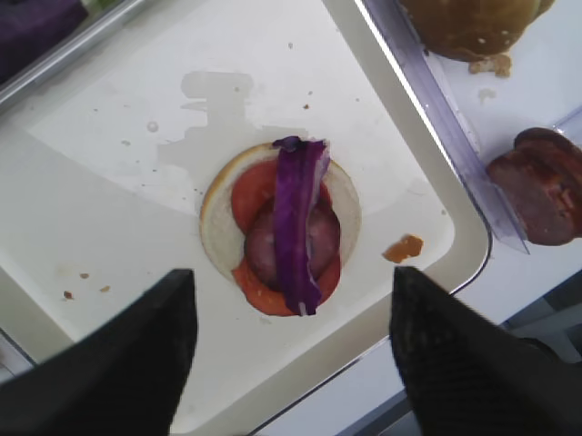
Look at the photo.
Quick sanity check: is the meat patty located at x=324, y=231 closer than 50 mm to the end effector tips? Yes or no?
No.

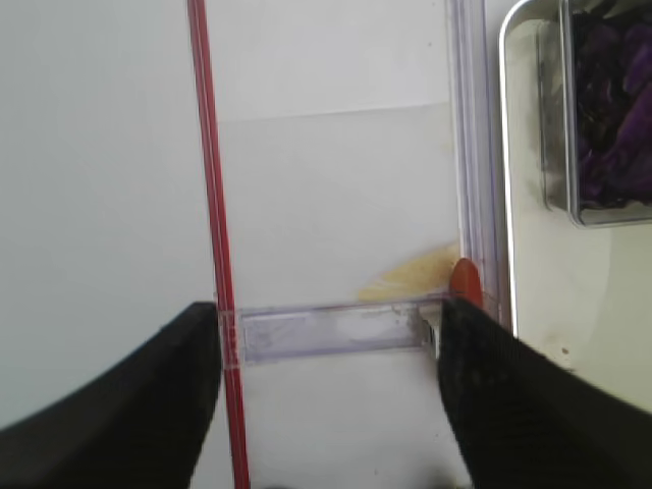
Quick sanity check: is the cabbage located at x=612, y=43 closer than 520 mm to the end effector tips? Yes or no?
Yes.

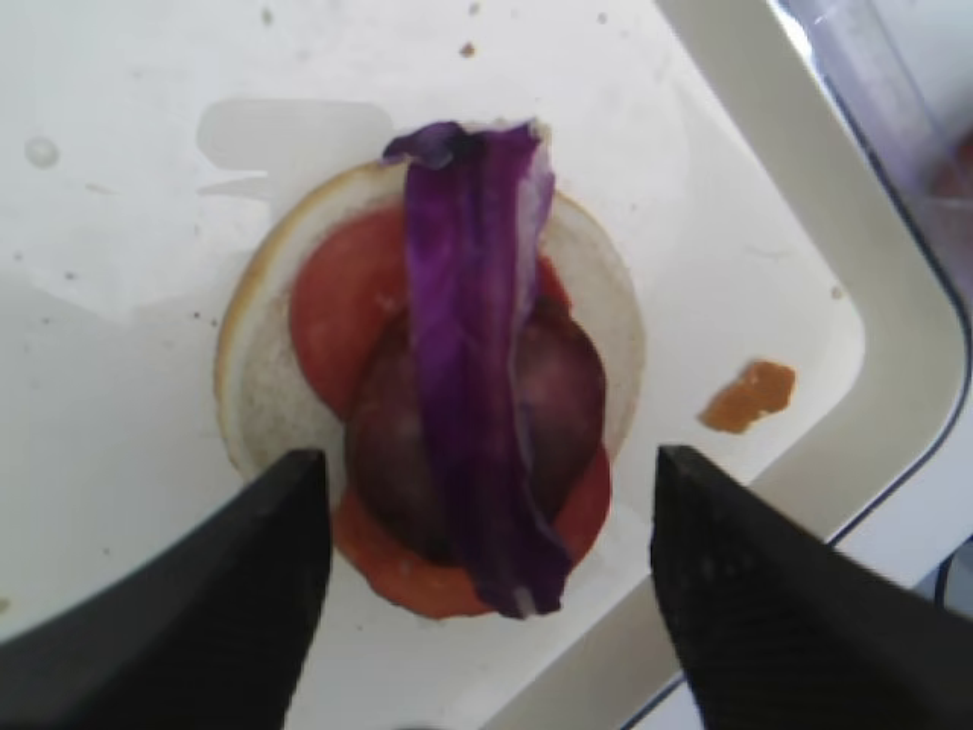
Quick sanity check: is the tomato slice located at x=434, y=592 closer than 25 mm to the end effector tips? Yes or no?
No.

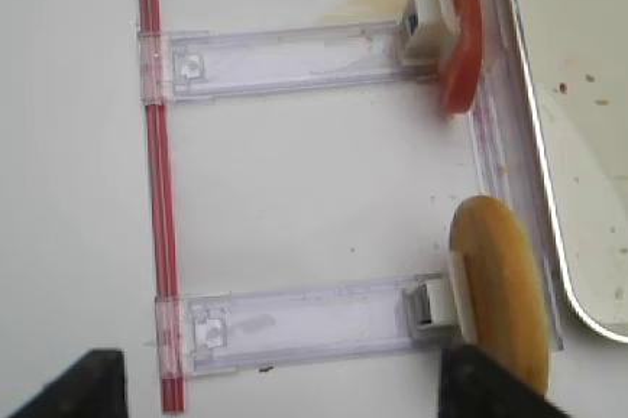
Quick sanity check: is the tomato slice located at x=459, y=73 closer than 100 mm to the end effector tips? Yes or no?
No.

